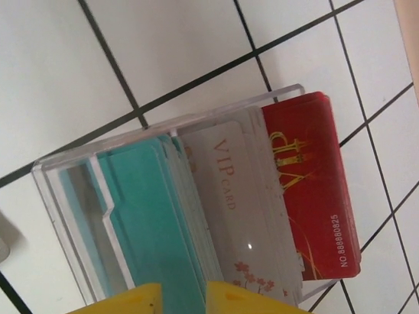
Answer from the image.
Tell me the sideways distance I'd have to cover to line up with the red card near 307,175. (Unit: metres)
Right 0.056 m.
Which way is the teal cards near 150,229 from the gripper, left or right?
Left.
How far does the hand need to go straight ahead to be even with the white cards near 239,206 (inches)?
1.6 in.
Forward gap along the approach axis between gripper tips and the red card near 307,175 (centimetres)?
5.4 cm.
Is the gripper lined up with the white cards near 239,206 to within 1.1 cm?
No.
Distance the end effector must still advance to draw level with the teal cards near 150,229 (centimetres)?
2.8 cm.
